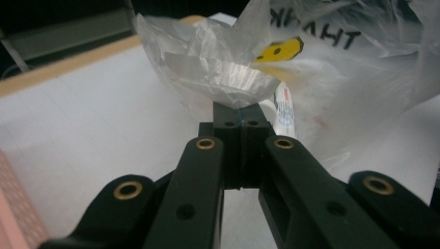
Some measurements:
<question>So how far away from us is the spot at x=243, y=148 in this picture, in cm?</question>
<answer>9.2 cm.</answer>
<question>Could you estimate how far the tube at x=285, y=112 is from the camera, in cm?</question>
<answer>28.1 cm.</answer>
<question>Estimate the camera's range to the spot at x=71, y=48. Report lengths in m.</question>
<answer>1.454 m.</answer>
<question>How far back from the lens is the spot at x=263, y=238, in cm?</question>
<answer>18.4 cm.</answer>
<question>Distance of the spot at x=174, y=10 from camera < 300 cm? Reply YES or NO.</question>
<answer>YES.</answer>
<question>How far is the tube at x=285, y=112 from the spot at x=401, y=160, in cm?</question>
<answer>13.3 cm.</answer>
